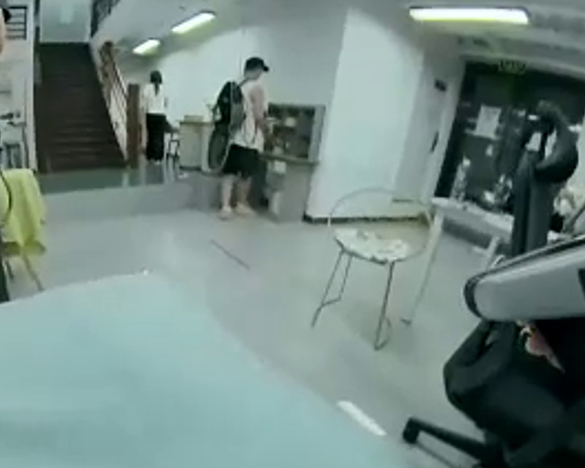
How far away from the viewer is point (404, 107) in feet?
13.76

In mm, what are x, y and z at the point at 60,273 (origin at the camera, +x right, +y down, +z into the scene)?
(-1556, 181, 1982)

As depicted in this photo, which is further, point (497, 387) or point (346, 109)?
point (346, 109)

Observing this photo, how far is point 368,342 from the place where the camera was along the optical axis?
1688mm

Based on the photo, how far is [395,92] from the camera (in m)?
4.03

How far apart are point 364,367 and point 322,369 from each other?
221 millimetres

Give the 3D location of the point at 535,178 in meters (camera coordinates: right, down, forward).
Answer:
(0.508, -0.146, 0.656)

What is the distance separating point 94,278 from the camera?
198.1 centimetres

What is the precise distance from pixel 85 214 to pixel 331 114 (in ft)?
8.88

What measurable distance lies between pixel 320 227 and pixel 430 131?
7.606 feet

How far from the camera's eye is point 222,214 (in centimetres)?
361.9

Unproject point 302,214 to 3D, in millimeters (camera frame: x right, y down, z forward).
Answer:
(113, -231, 3939)

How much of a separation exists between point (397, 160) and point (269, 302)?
10.514ft

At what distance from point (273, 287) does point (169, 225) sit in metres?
1.54

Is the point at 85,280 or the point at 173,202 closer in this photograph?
the point at 85,280

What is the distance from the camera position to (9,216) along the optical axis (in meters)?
1.39

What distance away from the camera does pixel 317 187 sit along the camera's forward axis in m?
3.84

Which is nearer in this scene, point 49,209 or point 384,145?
point 49,209

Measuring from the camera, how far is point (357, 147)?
3.98 metres

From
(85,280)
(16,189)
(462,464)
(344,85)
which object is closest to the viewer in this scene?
(462,464)

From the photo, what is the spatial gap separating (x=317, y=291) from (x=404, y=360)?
78.1 cm

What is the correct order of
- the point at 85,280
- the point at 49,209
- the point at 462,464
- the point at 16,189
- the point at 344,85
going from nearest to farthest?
the point at 462,464, the point at 16,189, the point at 85,280, the point at 49,209, the point at 344,85

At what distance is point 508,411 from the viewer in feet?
2.24
